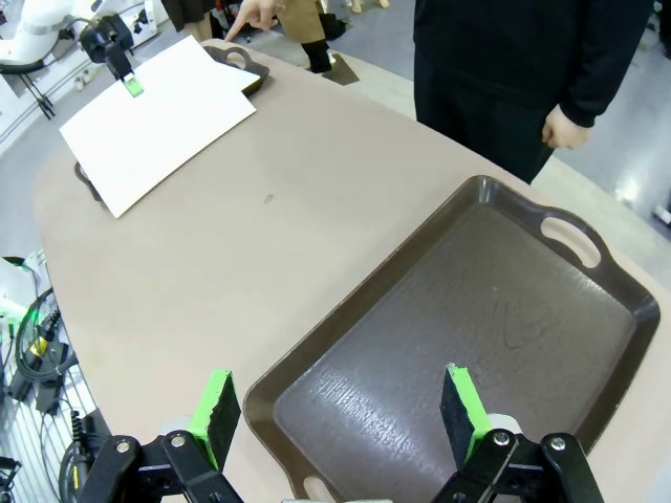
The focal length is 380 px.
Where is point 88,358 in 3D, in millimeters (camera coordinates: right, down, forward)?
(-364, 144, 487)

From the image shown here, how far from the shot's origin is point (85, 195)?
25.92 inches

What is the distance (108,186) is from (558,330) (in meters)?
0.670

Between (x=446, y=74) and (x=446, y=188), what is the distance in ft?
1.010

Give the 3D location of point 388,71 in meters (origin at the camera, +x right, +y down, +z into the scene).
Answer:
(0.325, -1.063, 1.926)

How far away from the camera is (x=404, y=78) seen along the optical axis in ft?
6.139

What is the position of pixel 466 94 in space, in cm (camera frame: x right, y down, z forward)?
(24.8, -30.7, 62.2)

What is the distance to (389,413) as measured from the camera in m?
0.348

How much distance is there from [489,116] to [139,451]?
707 mm

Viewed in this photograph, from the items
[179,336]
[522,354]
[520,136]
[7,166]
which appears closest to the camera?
[522,354]

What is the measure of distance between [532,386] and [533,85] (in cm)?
47.1

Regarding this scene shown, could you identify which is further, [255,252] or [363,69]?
[363,69]

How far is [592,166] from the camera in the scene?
1331 millimetres

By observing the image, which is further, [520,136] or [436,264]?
[520,136]

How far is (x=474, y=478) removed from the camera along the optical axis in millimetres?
76

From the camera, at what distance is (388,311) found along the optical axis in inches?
15.68

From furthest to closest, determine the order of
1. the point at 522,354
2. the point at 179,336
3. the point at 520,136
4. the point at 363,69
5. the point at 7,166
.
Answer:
the point at 7,166, the point at 363,69, the point at 520,136, the point at 179,336, the point at 522,354

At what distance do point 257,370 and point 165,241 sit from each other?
28.1 cm

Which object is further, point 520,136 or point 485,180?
point 520,136

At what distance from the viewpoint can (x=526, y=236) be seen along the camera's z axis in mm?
386

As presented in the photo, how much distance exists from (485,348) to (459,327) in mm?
35

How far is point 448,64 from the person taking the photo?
1.947 feet

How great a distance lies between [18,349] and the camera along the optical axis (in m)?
0.535
